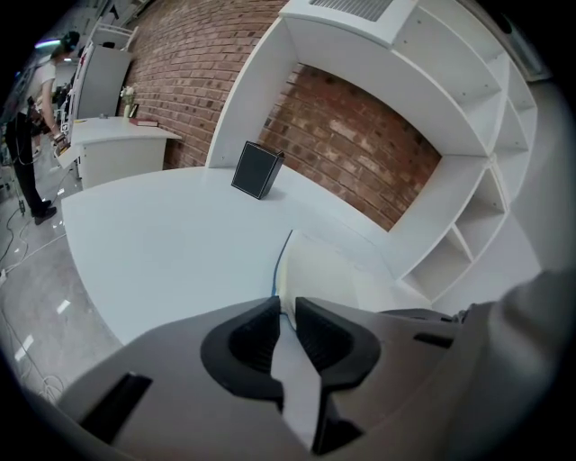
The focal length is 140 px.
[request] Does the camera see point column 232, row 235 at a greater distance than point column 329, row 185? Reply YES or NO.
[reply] NO
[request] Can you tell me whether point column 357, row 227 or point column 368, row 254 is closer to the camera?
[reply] Point column 368, row 254
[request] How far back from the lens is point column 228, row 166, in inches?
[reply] 17.3 in
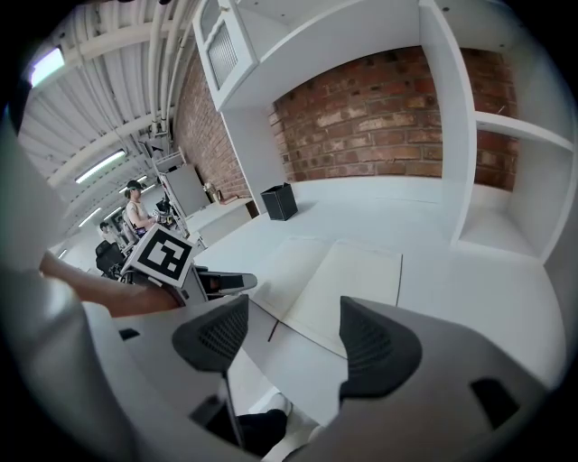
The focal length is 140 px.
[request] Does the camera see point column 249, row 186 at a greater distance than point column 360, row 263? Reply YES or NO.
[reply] YES
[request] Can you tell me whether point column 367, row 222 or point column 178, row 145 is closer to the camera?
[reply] Point column 367, row 222
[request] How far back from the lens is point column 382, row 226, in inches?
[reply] 12.5 in
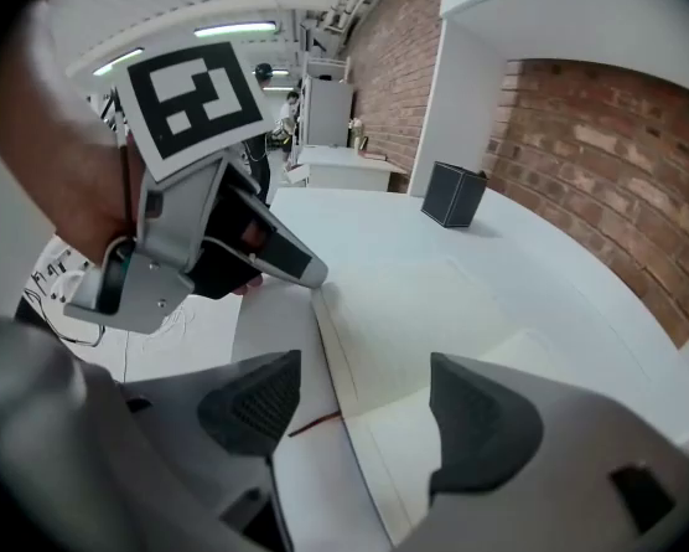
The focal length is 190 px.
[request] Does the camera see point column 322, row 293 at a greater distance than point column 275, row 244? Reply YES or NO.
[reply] YES
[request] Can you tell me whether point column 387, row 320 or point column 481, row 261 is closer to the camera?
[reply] Point column 387, row 320
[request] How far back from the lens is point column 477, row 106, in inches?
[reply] 12.7 in
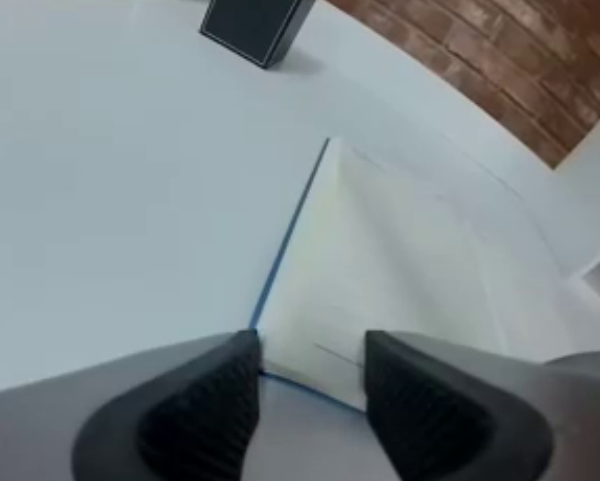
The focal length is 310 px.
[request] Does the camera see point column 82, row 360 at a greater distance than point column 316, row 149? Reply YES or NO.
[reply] NO
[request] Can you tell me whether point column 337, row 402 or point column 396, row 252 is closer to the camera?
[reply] Point column 337, row 402
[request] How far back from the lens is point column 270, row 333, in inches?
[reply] 5.4 in
